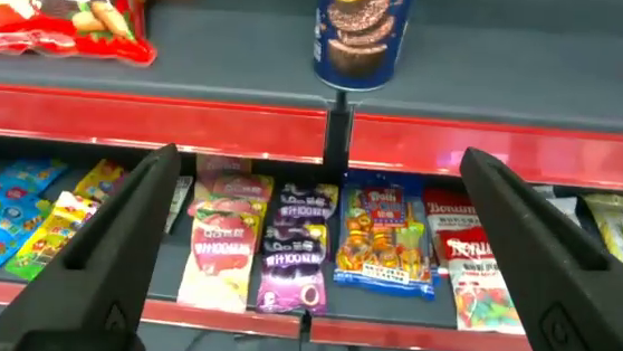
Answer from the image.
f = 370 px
Between point (x=203, y=268) and point (x=26, y=22), what's closest to the camera?
point (x=26, y=22)
Is the distance from the camera to point (x=527, y=207) greater than the distance to point (x=420, y=148)?
no
I'd like to know which is nearer the camera: point (x=12, y=186) or point (x=326, y=81).
point (x=326, y=81)
Along the viewing direction, how far away is point (x=401, y=91)?
roughly 273 millimetres
how far is point (x=12, y=186) from point (x=527, y=207) in real life
roughly 822 millimetres
